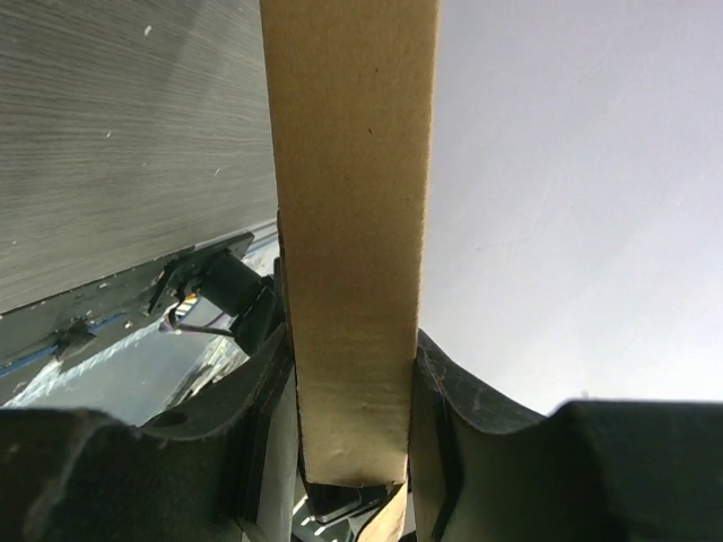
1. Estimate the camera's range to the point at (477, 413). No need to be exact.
7 centimeters
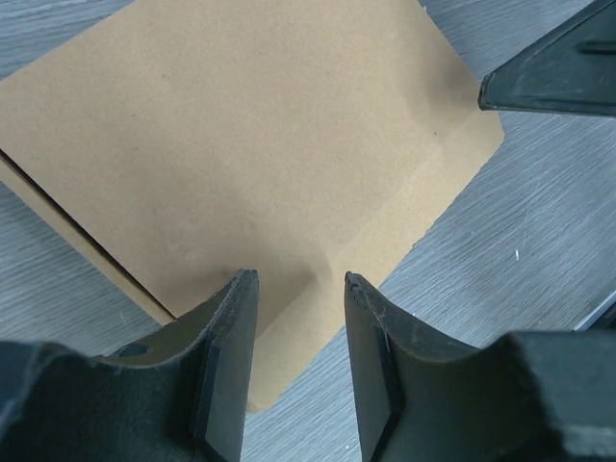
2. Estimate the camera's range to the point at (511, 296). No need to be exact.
30 centimeters
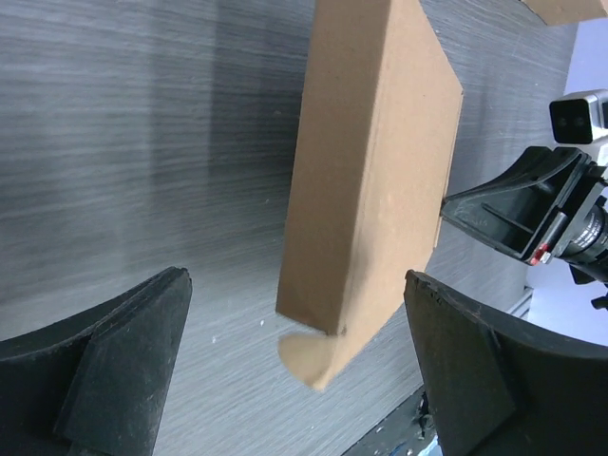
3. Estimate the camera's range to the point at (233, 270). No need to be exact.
21 centimeters
